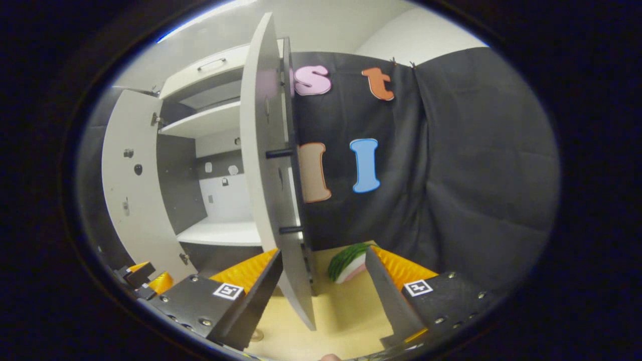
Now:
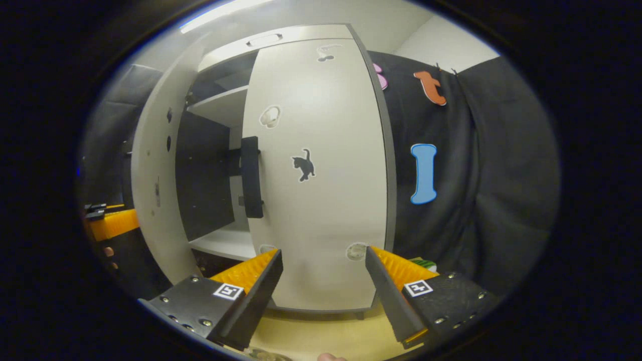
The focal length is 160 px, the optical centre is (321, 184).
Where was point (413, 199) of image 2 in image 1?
[355, 189]
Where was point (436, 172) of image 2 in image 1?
[378, 163]
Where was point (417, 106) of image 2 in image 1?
[360, 103]
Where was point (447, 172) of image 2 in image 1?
[390, 163]
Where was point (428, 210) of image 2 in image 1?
[372, 198]
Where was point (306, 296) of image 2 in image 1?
hidden
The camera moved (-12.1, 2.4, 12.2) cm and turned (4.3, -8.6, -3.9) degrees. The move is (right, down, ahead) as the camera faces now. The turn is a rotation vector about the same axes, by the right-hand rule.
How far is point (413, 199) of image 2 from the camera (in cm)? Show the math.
Same point in image 1: (355, 189)
Lens distortion: too large to triangulate
Depth ≈ 60.4 cm
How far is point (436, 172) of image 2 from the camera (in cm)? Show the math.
Same point in image 1: (378, 163)
Lens distortion: too large to triangulate
Depth ≈ 58.6 cm
